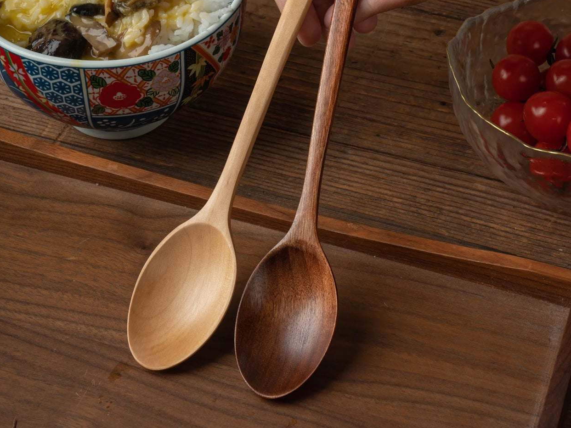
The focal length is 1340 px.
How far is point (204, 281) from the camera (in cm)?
61.5
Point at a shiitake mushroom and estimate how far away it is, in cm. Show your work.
Position in the image: (58, 39)
Edge pixels: (31, 36), (87, 43)
Span in the image = √((87 - 31)² + (43 - 36)²) = 56 px
True span ≈ 2.7 cm
Depth = focal length × true span / span in the image = 1340 × 2.7 / 56 = 64.6 cm
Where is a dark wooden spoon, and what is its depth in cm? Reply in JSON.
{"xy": [299, 259], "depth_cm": 61.2}
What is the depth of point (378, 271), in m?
0.633
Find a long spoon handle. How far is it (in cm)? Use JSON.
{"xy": [331, 76], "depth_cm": 64.1}
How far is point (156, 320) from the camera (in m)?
0.605
